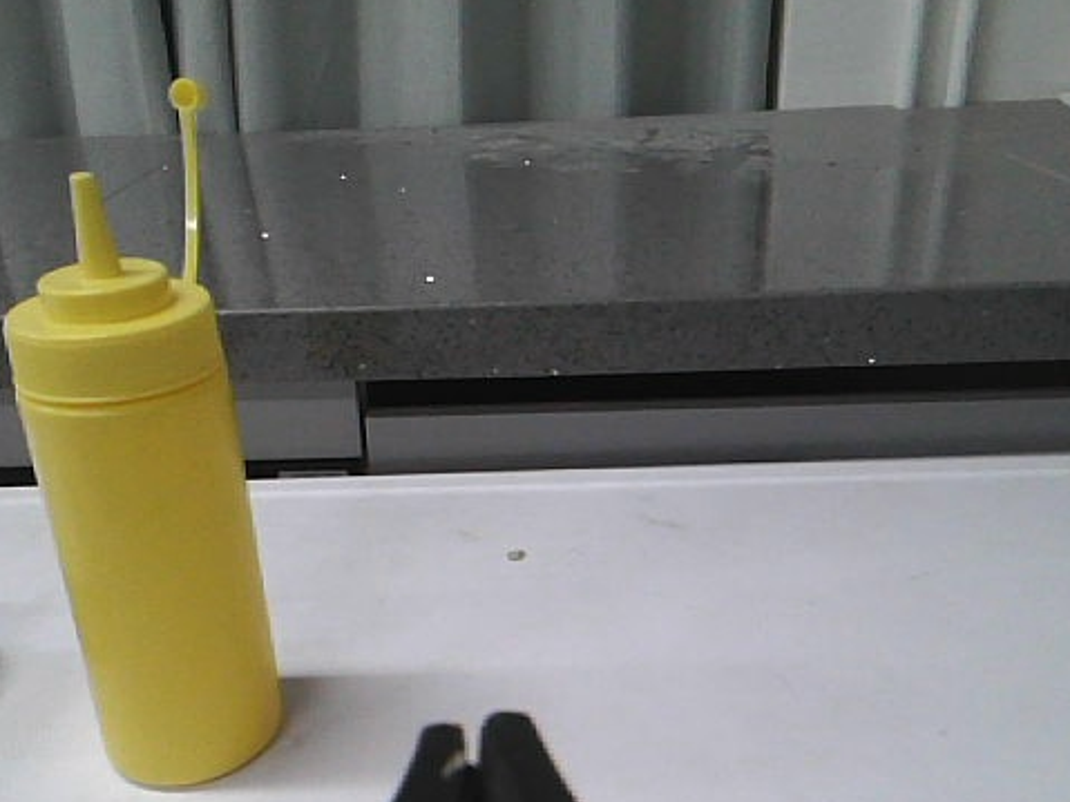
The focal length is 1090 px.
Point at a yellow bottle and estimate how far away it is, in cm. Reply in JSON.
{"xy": [117, 358], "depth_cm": 30.1}
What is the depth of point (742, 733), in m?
0.381
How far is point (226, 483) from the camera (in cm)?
33.8
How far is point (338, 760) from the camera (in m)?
0.378
